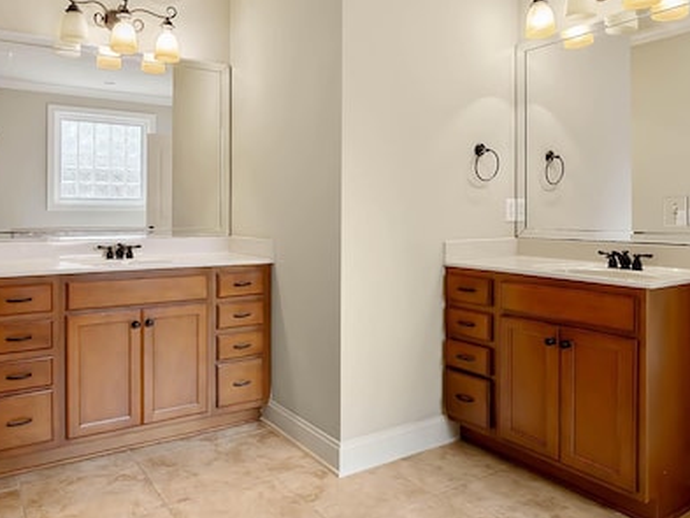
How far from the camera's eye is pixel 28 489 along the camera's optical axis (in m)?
2.35

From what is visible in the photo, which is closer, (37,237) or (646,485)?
(646,485)

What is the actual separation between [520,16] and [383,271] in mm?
1614

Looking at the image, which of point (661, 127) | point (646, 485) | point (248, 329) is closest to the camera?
point (646, 485)

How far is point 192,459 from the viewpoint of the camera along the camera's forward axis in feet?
8.76

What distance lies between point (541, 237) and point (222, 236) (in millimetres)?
1818

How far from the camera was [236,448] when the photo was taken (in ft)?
9.20

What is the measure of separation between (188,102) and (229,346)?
1431 mm

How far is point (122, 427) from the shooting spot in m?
2.65

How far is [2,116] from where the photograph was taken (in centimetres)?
271

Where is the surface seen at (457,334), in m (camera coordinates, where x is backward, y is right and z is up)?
(-2.84, 0.54, -0.36)

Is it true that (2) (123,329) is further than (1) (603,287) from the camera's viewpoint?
Yes

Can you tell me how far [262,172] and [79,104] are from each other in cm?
105

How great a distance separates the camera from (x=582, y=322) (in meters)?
2.31

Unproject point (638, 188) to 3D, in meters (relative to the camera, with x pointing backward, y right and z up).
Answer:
(-2.66, 1.34, 0.33)

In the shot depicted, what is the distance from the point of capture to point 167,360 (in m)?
2.76

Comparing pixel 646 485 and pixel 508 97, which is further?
pixel 508 97

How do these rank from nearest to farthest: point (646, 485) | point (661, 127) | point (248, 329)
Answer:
point (646, 485), point (661, 127), point (248, 329)

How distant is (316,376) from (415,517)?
2.48ft

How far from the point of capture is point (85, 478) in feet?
8.06

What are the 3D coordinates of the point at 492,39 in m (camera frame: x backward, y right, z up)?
(-2.96, 0.77, 1.16)

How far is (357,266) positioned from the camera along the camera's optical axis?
2.57m

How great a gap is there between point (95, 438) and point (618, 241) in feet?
8.54
